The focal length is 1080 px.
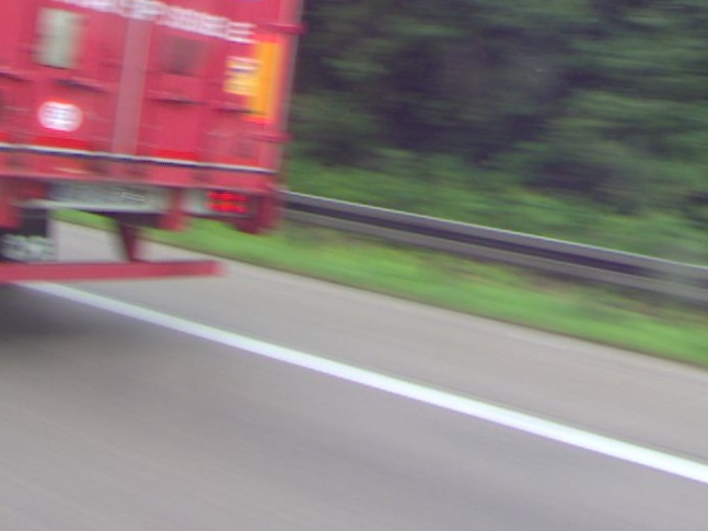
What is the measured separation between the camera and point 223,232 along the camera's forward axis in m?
6.30

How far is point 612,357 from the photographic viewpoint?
8.69 m

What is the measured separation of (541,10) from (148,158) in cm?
1050

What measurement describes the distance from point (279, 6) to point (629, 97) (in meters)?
10.4

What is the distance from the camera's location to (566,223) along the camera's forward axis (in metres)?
16.0

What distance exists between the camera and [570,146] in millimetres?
15506

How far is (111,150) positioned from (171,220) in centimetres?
66

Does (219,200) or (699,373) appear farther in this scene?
(699,373)

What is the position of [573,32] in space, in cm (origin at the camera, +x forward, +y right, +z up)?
(1781, 373, 381)

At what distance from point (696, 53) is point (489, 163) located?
5.22m

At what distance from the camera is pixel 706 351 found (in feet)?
29.3

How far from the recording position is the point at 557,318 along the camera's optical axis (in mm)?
10183

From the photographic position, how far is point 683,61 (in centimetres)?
1466

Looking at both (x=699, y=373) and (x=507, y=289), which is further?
(x=507, y=289)

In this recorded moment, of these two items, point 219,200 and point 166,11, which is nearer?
point 166,11

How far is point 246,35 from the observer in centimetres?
634

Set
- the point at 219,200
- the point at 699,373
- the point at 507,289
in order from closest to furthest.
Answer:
the point at 219,200, the point at 699,373, the point at 507,289

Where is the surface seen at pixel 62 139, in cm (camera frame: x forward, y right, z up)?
(552, -137, 60)

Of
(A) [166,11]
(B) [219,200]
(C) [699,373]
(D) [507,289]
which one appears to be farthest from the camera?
(D) [507,289]

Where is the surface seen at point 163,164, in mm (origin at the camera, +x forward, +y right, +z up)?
(6034, -986, 527)

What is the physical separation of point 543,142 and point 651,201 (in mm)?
2159

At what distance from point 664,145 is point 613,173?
90 cm

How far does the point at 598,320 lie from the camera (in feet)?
32.9
